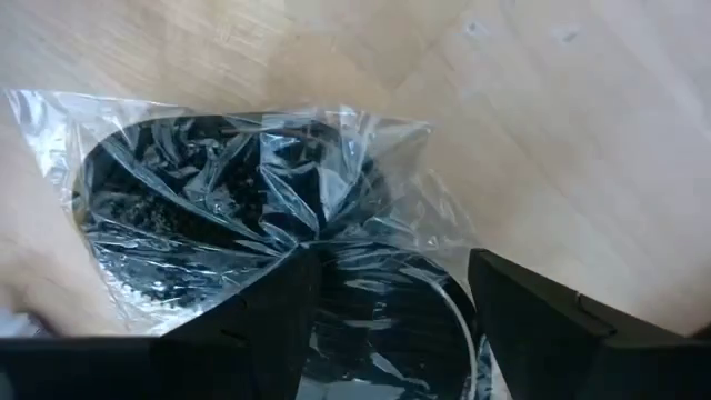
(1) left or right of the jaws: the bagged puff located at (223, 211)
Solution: left
